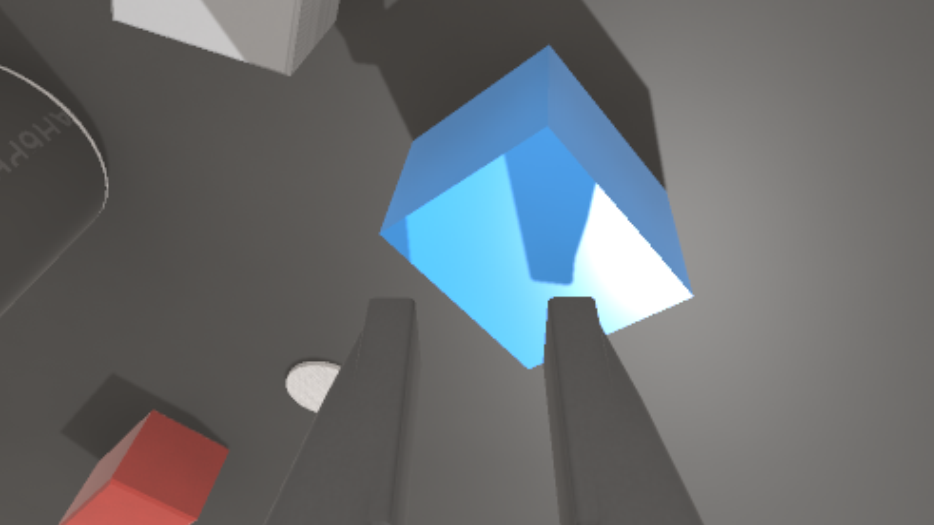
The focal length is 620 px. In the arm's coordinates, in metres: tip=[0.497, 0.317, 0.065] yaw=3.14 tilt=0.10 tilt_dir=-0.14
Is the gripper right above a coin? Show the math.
Coin: pixel (311, 383)
Going straight down, the gripper lands at: (488, 279)
Gap right in the image ≈ -0.060 m
Gap up in the image ≈ -0.082 m
Image right, in the arm's axes = (cos(yaw), sin(yaw)) = (cos(3.14), sin(3.14)) = (-1.000, 0.002)
Image up, in the arm's axes = (-sin(yaw), cos(yaw)) = (-0.002, -1.000)
Move = gap right × image right + gap up × image up = -0.060 × (-1.000, 0.002) + (-0.082) × (-0.002, -1.000) = (0.060, 0.082) m
Target = tip + move = (0.497, 0.317) + (0.060, 0.082) = (0.557, 0.399) m
Distance to move = √(0.060² + 0.082²) = 0.102 m
Lined up (within 0.02 m)? 0.102 ≥ 0.02, so no
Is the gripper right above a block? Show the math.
Block: pixel (537, 210)
Going straight down, the gripper lands at: (488, 279)
Gap right in the image ≈ 0.009 m
Gap up in the image ≈ 0.018 m
Image right, in the arm's axes = (cos(yaw), sin(yaw)) = (cos(3.14), sin(3.14)) = (-1.000, 0.002)
Image up, in the arm's axes = (-sin(yaw), cos(yaw)) = (-0.002, -1.000)
Move = gap right × image right + gap up × image up = 0.009 × (-1.000, 0.002) + 0.018 × (-0.002, -1.000) = (-0.009, -0.018) m
Target = tip + move = (0.497, 0.317) + (-0.009, -0.018) = (0.488, 0.299) m
Distance to move = √((-0.009)² + (-0.018)²) = 0.02012 m
Lined up (within 0.02 m)? 0.02012 ≥ 0.02, so no
